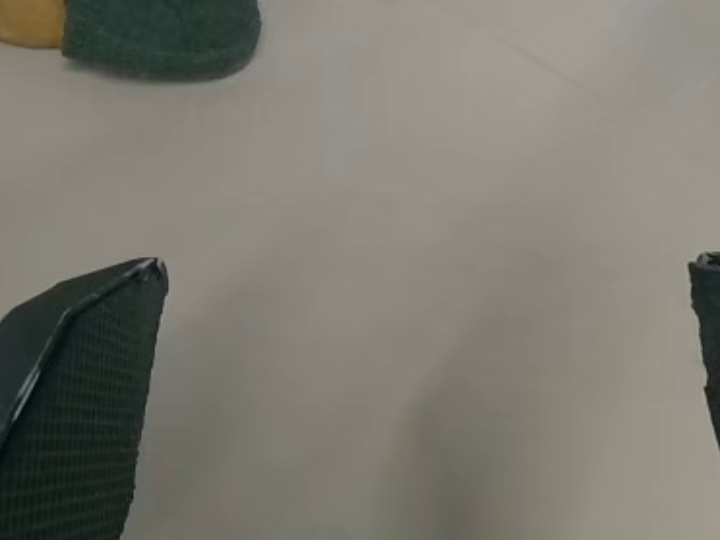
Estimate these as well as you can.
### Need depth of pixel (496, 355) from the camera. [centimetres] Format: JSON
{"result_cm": 21.1}

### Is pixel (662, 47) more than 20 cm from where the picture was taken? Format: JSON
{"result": true}

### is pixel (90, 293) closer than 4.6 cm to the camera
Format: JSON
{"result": false}

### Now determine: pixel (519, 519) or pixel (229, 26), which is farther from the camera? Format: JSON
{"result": "pixel (229, 26)"}

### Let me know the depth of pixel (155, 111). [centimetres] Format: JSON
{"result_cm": 23.2}

